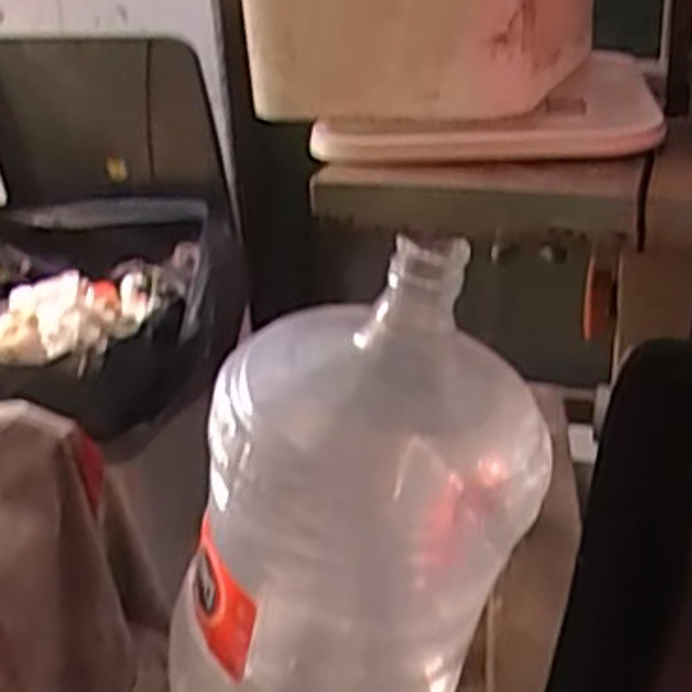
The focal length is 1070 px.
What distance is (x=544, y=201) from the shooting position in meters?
0.50

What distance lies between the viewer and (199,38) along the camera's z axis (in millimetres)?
1678

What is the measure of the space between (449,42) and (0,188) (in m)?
1.39

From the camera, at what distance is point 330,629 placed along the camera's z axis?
0.88 metres

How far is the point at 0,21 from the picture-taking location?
173.1 cm

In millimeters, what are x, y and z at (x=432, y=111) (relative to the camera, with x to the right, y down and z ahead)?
(49, -132, 593)

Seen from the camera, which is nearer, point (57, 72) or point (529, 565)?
point (529, 565)

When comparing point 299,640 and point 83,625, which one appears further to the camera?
point 83,625

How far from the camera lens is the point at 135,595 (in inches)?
41.95

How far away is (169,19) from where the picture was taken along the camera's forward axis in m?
1.68

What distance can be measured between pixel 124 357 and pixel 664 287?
0.96 metres

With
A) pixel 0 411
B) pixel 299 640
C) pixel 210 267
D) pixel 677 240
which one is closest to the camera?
pixel 677 240

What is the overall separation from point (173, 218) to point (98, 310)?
0.640ft

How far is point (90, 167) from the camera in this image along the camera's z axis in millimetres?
1754

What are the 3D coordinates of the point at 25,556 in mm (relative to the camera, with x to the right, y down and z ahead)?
(-274, 179, 947)

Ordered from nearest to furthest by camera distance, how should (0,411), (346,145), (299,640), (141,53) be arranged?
1. (346,145)
2. (299,640)
3. (0,411)
4. (141,53)

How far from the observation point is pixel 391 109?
60.0 centimetres

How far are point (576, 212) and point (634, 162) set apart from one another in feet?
0.21

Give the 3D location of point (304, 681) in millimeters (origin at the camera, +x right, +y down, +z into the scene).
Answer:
(-33, 270, 893)

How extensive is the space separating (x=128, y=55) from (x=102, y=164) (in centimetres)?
21.2

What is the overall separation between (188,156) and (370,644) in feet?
3.39

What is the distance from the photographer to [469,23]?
0.56 m

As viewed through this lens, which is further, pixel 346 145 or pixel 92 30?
pixel 92 30
